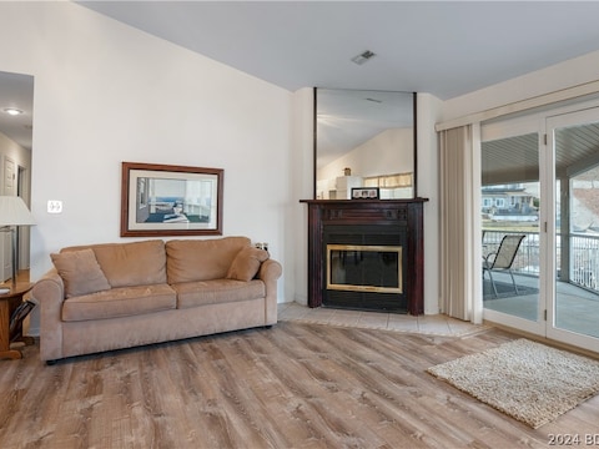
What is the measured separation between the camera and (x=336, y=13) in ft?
9.41

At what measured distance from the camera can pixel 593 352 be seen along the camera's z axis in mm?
2760

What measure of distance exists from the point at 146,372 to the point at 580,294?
11.6 ft

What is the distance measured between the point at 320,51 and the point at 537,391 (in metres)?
3.26

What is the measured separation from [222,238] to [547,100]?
3.31 meters

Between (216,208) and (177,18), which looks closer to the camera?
(177,18)

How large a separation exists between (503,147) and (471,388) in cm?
239

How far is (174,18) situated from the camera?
3395 mm

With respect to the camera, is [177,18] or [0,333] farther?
[177,18]

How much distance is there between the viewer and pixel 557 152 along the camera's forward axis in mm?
3058

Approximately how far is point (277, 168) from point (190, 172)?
1.06 meters

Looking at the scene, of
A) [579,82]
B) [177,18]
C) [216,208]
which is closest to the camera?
[579,82]

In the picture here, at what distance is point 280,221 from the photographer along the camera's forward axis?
14.6 feet

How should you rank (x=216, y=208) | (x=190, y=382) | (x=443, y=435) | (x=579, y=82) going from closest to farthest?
(x=443, y=435) → (x=190, y=382) → (x=579, y=82) → (x=216, y=208)

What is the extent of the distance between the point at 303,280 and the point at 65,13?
359cm

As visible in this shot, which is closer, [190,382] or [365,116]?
[190,382]

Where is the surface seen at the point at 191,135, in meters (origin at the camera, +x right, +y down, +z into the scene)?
(-1.19, -0.99, 3.96)

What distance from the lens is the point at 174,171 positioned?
383 cm

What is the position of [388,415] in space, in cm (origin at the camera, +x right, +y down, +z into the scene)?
(50, 106, 196)

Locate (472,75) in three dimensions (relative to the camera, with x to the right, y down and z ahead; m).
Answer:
(1.69, -1.46, 3.44)

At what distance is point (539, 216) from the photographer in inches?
125

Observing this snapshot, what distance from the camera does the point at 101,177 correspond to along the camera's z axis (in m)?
3.54

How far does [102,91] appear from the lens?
139 inches
